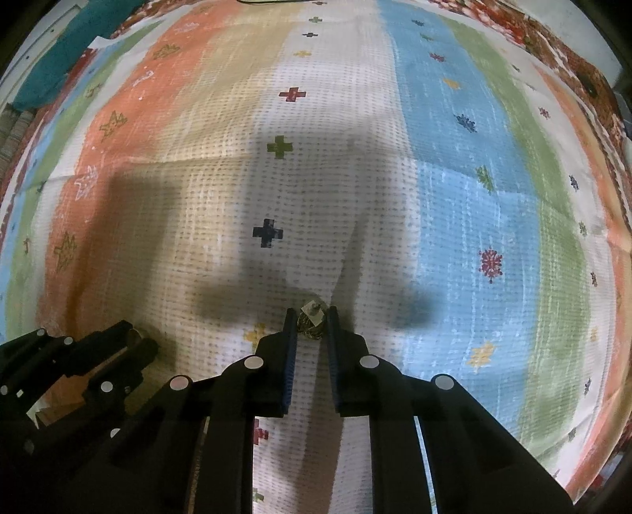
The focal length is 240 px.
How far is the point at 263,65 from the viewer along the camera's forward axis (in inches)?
6.35

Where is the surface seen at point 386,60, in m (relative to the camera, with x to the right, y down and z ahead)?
(0.067, -0.185, 0.163)

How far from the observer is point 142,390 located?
112 mm

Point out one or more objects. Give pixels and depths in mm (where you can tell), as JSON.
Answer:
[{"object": "pale tag", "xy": [314, 308], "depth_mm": 120}, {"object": "teal fabric", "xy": [59, 67]}]

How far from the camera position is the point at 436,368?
0.374 feet

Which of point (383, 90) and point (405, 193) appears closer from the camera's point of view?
point (405, 193)

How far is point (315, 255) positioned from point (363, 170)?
2.26 inches

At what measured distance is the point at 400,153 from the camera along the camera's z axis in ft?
0.447

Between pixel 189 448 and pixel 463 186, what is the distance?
185 millimetres

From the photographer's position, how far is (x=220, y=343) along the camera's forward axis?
0.119m

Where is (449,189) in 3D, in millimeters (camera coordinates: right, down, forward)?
(84, -43, 131)

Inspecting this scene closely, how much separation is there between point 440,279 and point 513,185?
11.0 centimetres

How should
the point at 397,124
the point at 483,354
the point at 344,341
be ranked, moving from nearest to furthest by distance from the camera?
the point at 344,341, the point at 483,354, the point at 397,124

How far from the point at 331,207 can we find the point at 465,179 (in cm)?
9.4

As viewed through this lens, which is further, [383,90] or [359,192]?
[383,90]

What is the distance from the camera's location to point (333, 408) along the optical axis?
0.363ft

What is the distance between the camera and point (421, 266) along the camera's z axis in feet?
0.402

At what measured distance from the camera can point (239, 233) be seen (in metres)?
0.131
